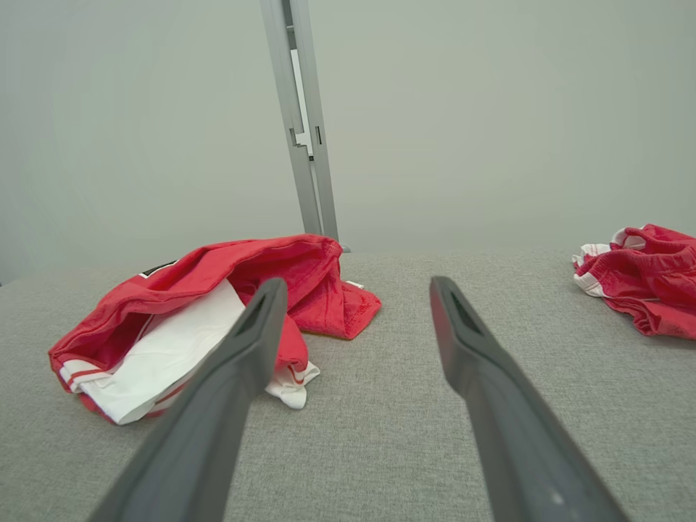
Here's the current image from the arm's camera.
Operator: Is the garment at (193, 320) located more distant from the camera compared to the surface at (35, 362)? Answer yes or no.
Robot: no
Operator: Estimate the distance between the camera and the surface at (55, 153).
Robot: roughly 80.2 centimetres
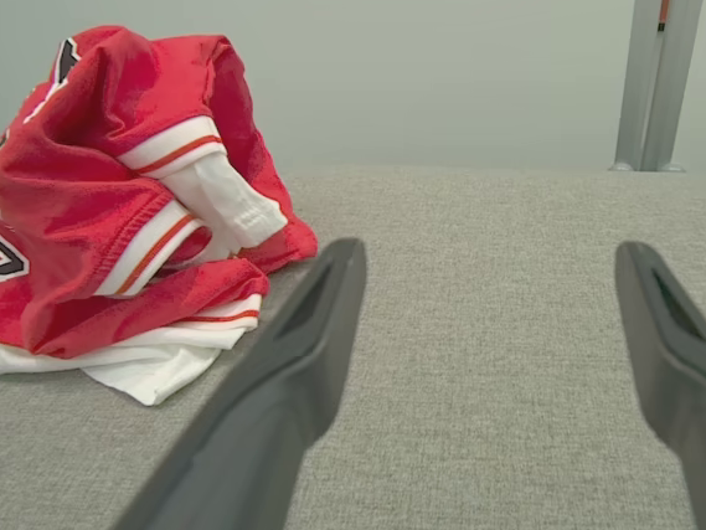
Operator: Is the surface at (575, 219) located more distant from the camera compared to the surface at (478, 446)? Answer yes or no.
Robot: yes
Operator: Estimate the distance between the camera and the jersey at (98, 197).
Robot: roughly 27.7 centimetres
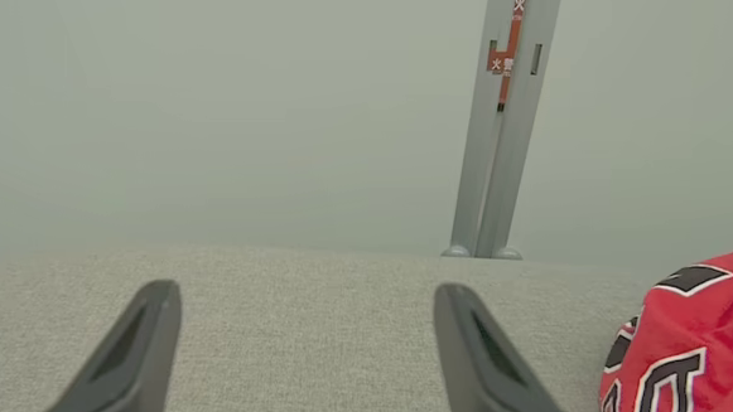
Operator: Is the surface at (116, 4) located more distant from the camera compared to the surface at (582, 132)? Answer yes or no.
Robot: no
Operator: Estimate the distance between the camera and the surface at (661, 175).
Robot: roughly 82.9 centimetres
